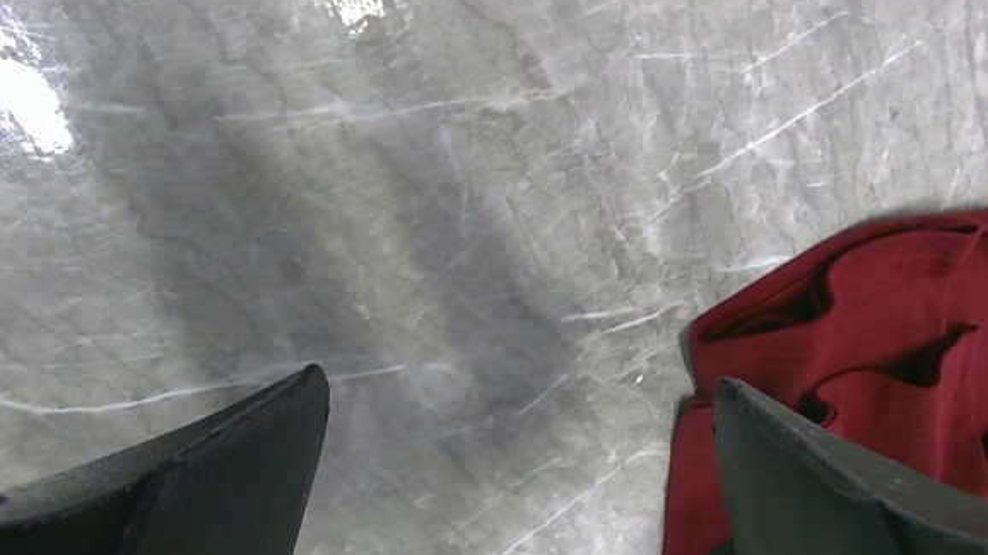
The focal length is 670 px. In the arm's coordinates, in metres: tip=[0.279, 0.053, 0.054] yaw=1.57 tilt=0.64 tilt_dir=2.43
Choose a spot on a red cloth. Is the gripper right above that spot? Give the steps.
Red cloth: pixel (929, 335)
Going straight down, the gripper lands at: (455, 315)
Error right in the picture ≈ 0.191 m
Error up in the picture ≈ -0.038 m
Picture right, in the arm's axes = (cos(yaw), sin(yaw)) = (cos(1.57), sin(1.57)) = (0.001, 1.000)
Picture up, in the arm's axes = (-sin(yaw), cos(yaw)) = (-1.000, 0.001)
Move = error right × picture right + error up × picture up = 0.191 × (0.001, 1.000) + (-0.038) × (-1.000, 0.001) = (0.038, 0.191) m
Goal = tip + move = (0.279, 0.053) + (0.038, 0.191) = (0.317, 0.244) m
Length of the move = √(0.038² + 0.191²) = 0.195 m
Lined up (within 0.02 m)? 0.195 ≥ 0.02, so no
